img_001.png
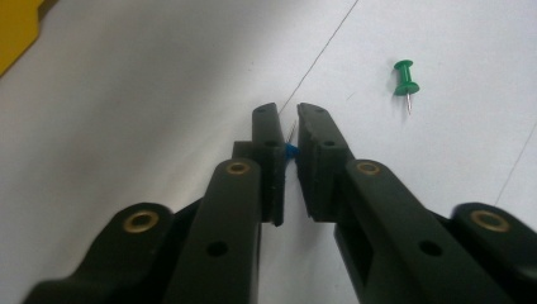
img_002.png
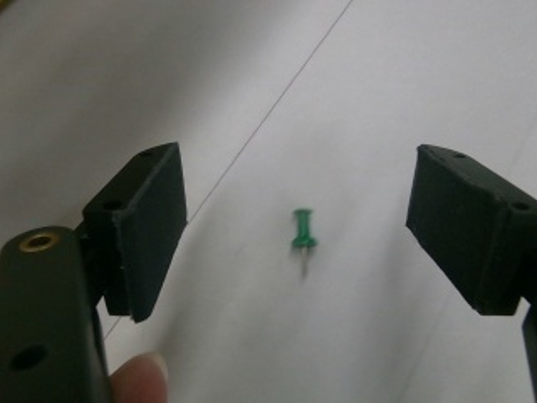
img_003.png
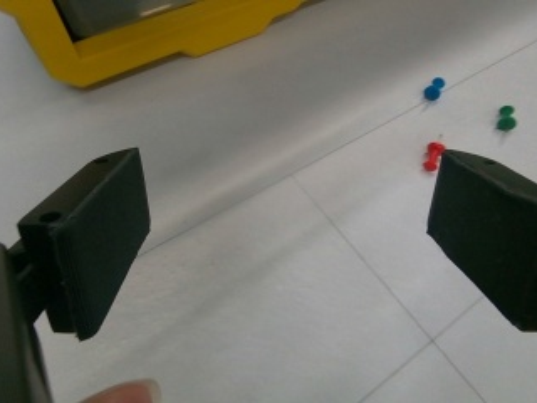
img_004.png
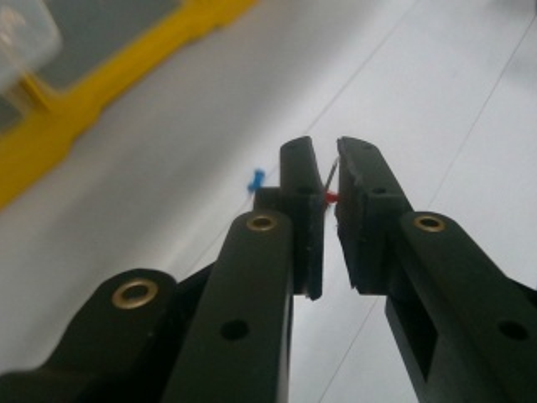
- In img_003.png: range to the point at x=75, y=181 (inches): 3.2
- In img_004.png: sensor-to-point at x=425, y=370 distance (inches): 2.7
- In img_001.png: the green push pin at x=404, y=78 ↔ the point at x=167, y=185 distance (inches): 4.0
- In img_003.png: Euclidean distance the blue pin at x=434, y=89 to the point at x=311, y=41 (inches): 3.2
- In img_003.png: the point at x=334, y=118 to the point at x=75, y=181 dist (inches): 5.8
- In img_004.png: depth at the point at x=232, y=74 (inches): 10.0
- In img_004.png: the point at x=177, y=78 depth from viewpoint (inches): 9.9
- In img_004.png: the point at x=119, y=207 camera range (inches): 8.3
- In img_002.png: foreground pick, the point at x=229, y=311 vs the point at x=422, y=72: point at x=229, y=311
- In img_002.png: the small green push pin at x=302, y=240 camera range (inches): 4.9
